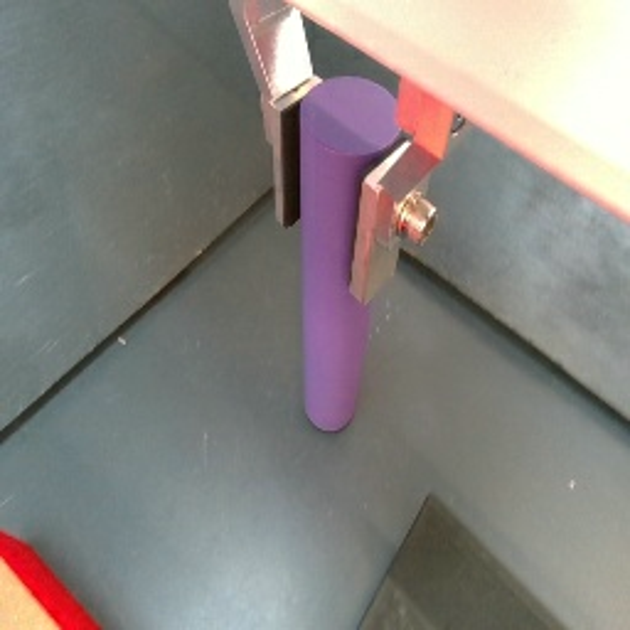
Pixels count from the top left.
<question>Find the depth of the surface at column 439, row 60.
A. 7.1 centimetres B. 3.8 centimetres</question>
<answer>A.</answer>
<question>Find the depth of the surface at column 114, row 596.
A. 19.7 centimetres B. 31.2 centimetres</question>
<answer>A.</answer>
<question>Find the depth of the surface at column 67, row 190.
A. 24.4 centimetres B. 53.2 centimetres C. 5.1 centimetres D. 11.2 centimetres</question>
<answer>A.</answer>
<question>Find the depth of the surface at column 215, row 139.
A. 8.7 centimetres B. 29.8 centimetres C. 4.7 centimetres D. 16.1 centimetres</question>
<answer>B.</answer>
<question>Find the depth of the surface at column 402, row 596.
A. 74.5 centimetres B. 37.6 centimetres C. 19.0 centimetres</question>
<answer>C.</answer>
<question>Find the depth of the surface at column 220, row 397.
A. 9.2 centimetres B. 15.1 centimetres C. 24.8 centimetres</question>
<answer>C.</answer>
